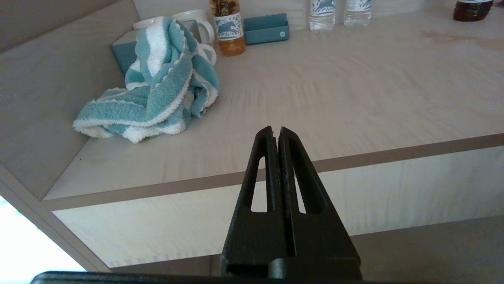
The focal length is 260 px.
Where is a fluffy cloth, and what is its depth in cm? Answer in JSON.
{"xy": [168, 94], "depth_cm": 33.3}
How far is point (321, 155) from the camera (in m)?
0.307
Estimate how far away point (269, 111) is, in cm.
39.9
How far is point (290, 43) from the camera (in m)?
0.636
